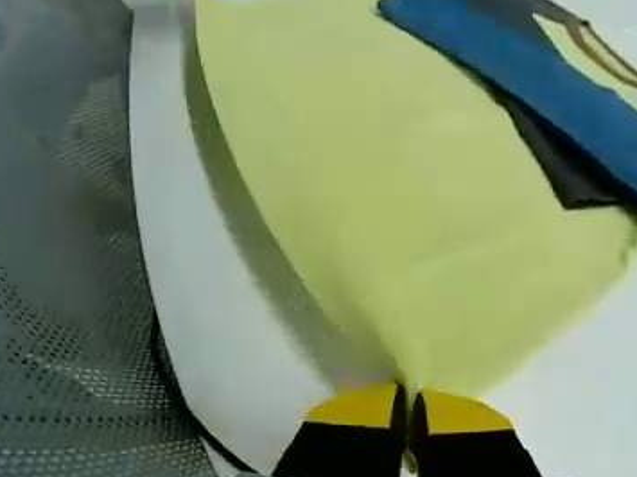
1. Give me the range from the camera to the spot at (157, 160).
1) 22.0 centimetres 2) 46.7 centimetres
1
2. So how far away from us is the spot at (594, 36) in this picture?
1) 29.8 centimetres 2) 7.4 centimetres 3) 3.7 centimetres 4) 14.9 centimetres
1
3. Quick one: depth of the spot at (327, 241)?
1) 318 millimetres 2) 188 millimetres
2
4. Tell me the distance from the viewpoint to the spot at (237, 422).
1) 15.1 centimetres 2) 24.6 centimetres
1
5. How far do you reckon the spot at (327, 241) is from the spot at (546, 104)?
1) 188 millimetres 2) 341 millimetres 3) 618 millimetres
1
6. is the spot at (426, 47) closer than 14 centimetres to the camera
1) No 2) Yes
1
